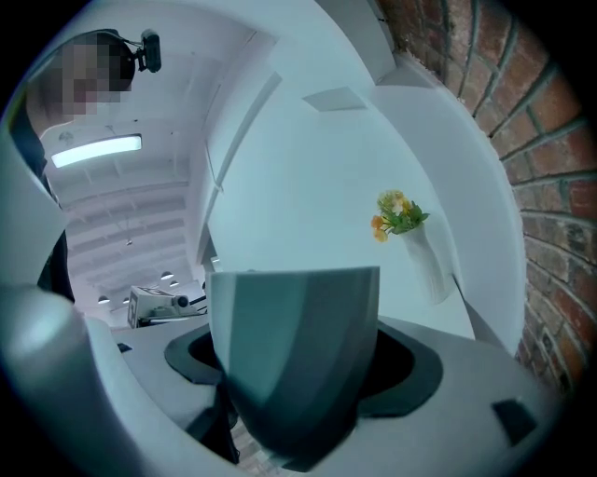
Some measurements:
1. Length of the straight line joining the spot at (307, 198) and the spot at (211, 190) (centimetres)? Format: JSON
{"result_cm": 139.9}
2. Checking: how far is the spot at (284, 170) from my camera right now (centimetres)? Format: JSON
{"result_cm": 75.4}
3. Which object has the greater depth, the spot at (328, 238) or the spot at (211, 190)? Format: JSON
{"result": "spot at (211, 190)"}
